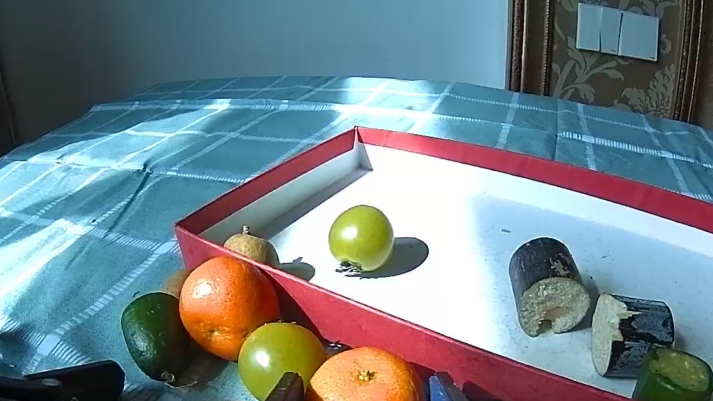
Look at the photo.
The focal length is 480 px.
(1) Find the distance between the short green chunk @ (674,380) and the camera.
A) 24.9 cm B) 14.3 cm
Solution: B)
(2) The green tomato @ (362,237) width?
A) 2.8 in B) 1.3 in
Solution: B)
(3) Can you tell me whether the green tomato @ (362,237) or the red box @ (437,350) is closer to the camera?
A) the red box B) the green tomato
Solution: A)
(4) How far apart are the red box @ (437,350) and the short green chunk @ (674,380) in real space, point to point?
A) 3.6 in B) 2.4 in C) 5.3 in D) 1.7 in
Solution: A)
